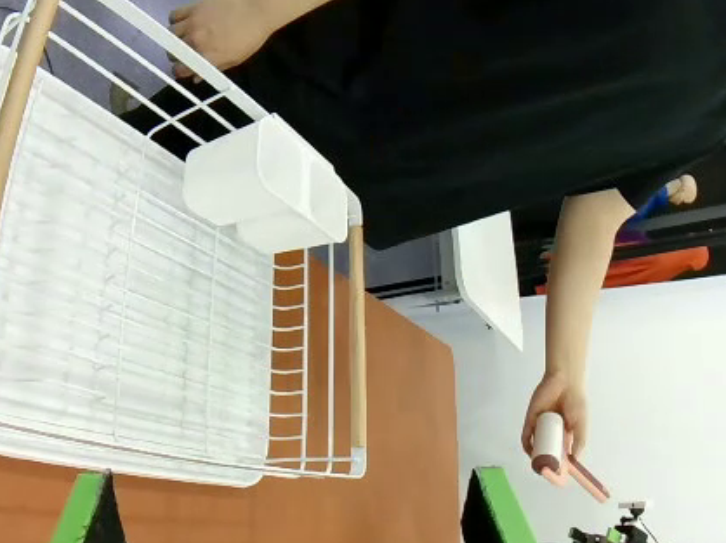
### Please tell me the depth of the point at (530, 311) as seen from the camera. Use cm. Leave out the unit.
211.1

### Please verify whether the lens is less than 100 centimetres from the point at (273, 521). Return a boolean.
True

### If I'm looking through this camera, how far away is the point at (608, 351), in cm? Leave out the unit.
186.9

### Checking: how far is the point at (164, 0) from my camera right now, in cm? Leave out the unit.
197.4

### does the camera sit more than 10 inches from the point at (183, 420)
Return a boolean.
True

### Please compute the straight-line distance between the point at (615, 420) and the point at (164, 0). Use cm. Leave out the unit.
200.9

